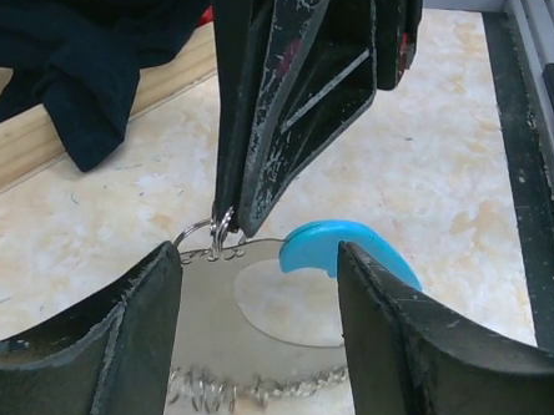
Q1. How far apart are the surface at x=29, y=70 and the surface at x=514, y=151 in real space, point to point?
A1. Around 17.8 inches.

Q2. Who's farther from the camera here, the surface at x=544, y=8 or the surface at x=33, y=197?
A2. The surface at x=544, y=8.

Q3. Compute the depth of the surface at x=172, y=105 in camera coordinates.
A3. Around 19.7 inches.

Q4. Find the distance between the surface at x=514, y=151 and the camera.
A4. Around 18.1 inches.

Q5. How far does the camera sit from the surface at x=29, y=70?
A5. Around 16.9 inches.

Q6. The surface at x=338, y=80 vs the surface at x=53, y=72, which is nearer the lens?
A6. The surface at x=338, y=80.

